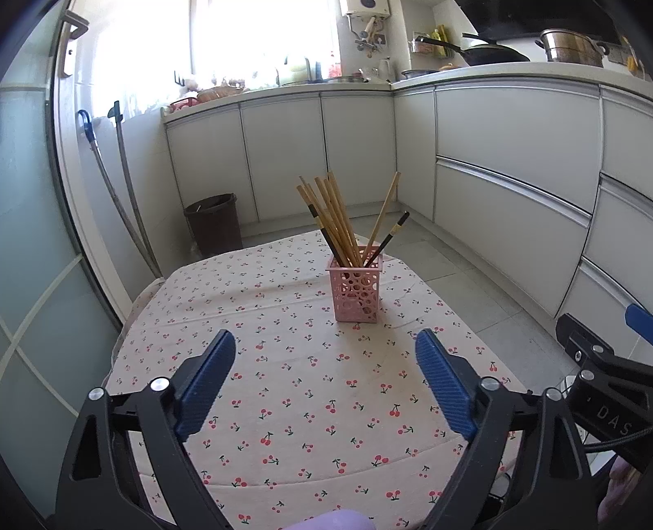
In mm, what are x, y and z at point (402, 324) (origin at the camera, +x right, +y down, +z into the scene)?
(118, 93, 372)

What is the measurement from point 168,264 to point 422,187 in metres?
1.211

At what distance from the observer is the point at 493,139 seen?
605 millimetres

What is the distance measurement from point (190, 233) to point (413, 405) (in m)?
1.307

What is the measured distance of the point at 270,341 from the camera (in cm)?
37.0

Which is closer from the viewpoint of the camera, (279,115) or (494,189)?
(494,189)

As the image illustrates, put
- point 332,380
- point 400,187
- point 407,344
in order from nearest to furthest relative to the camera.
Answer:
point 332,380, point 407,344, point 400,187

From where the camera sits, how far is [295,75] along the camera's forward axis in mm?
1296

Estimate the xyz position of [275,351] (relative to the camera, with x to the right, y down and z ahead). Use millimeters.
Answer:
(-74, 127, 350)

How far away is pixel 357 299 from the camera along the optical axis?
36.5 cm

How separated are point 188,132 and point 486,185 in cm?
132.2

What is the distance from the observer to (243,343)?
36.8cm

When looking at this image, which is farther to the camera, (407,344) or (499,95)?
(499,95)

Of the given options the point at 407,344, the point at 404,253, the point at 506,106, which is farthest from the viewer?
the point at 404,253

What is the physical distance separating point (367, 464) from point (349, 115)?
135.8 centimetres

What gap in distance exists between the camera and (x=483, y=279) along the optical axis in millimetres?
847

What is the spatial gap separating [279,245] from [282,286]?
0.180 meters

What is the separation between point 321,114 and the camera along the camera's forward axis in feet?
3.634

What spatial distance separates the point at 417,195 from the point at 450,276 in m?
0.506

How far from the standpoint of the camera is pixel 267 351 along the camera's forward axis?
352 mm

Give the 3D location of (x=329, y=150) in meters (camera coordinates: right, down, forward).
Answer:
(0.017, -0.592, 1.215)

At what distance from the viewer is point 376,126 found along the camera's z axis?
1191mm

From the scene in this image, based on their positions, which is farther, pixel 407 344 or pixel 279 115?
pixel 279 115
